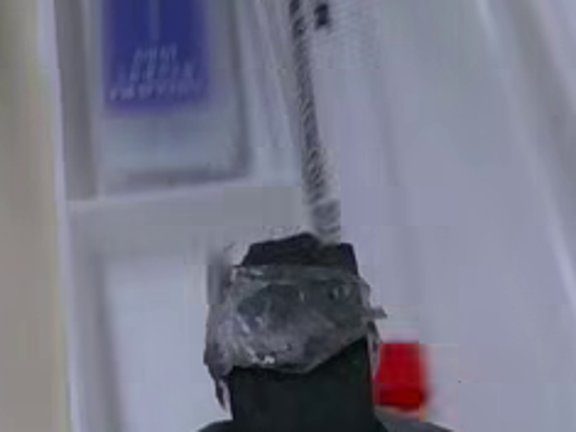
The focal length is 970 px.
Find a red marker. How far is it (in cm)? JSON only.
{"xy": [346, 160], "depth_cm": 16.0}
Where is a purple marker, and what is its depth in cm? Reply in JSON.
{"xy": [160, 38], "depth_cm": 16.6}
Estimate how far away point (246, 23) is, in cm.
17.7
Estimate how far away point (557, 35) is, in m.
0.173
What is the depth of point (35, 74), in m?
0.185
